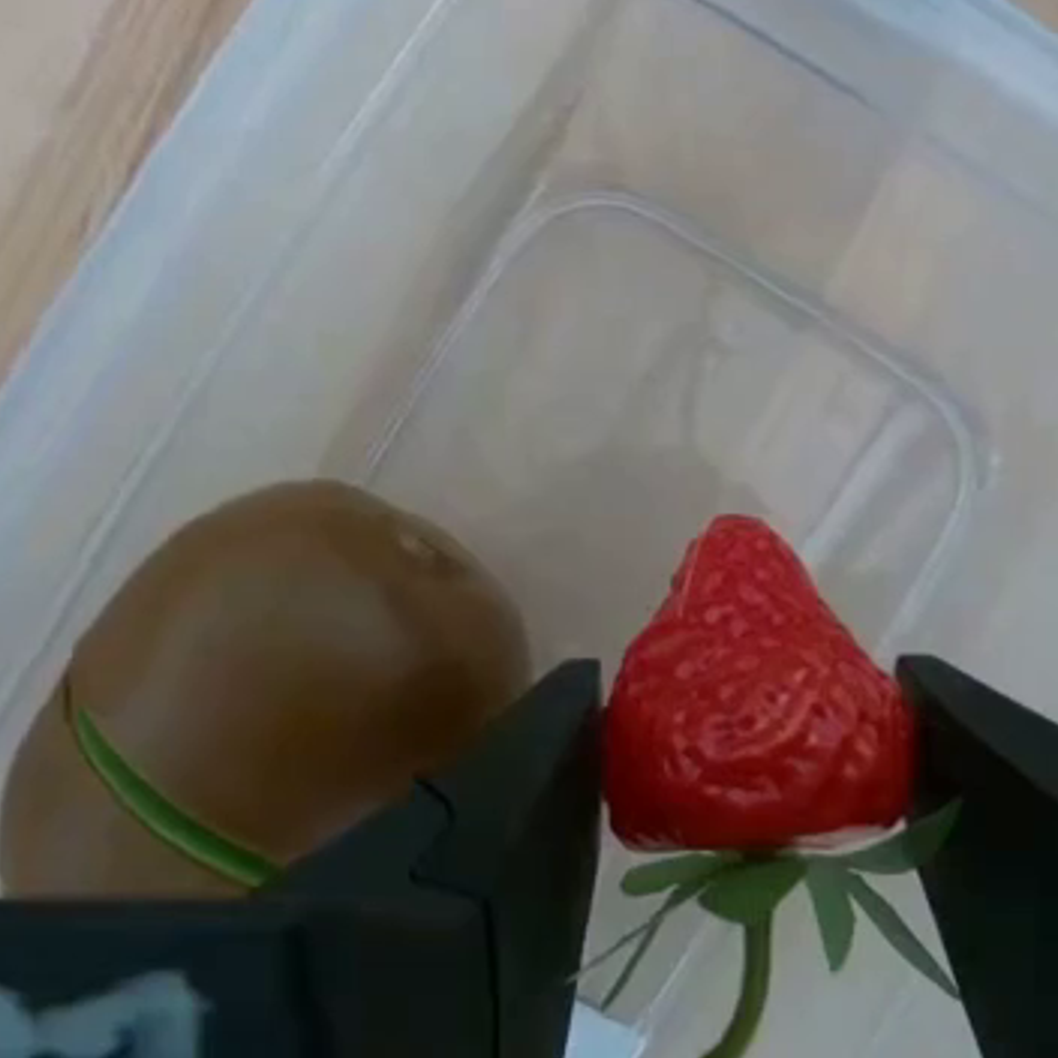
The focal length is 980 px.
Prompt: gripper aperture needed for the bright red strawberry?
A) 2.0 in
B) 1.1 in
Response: B

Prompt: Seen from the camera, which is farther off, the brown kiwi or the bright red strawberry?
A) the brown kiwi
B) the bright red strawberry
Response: A

